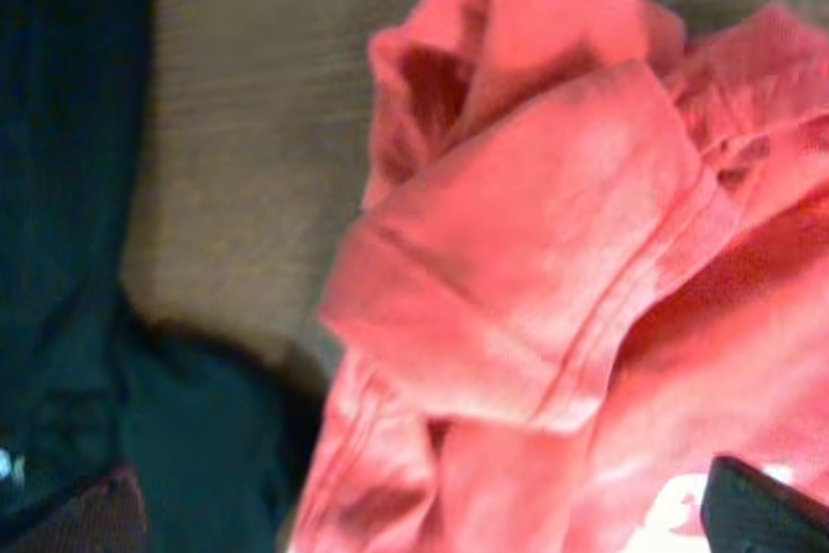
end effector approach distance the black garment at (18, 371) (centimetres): 16.4
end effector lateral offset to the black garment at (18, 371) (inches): left 7.9
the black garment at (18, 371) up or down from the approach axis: down
